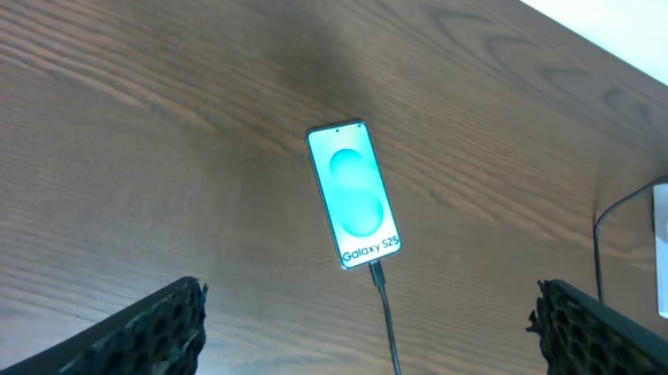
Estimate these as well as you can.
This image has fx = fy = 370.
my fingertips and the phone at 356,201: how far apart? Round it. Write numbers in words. twenty-nine centimetres
